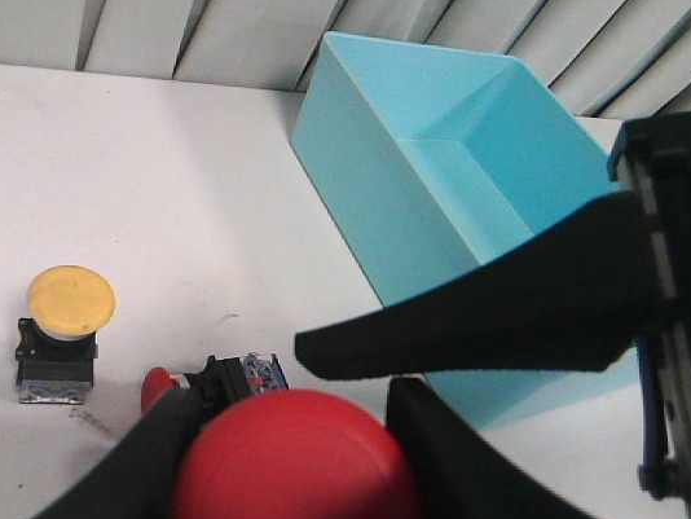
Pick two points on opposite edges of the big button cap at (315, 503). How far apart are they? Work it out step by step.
True size ≈ 3.7 cm
Edge pixels: (172, 503), (417, 503)
Apparent size = 417 - 172 = 245 px
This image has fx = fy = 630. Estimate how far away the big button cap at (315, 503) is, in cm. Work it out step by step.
Depth = focal length * true size / apparent size = 630 * 3.7 / 245 = 9.5 cm
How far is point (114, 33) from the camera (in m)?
0.469
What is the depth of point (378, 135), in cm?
43.4
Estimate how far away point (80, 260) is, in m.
0.385
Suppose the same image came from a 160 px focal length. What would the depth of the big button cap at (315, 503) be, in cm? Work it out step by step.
Depth = focal length * true size / apparent size = 160 * 3.7 / 245 = 2.4 cm
